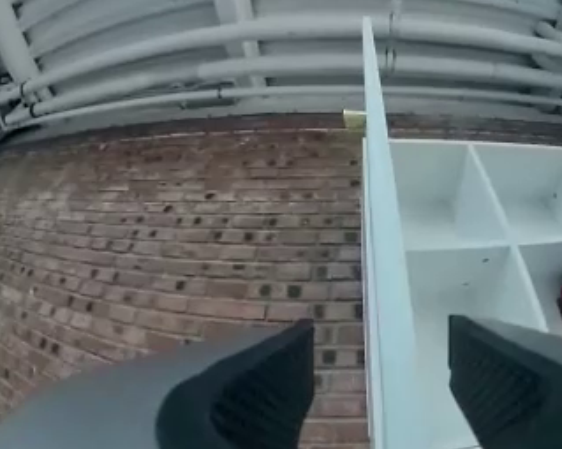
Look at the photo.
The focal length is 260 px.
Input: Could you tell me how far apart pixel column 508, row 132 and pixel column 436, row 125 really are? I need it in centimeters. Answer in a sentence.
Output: Taking depth into account, pixel column 508, row 132 and pixel column 436, row 125 are 39.5 cm apart.
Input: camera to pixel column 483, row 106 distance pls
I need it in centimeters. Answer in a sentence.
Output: In this image, the depth of pixel column 483, row 106 is roughly 101.2 cm.
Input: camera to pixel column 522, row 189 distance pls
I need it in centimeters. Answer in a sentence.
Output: Measured from the camera, pixel column 522, row 189 is 59.9 cm away.
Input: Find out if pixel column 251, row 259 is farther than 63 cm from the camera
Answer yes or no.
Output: Yes
